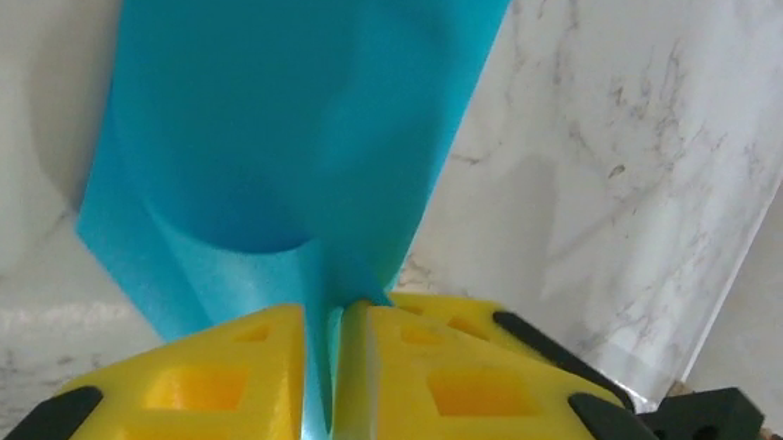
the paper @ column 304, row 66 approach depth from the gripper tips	43 millimetres
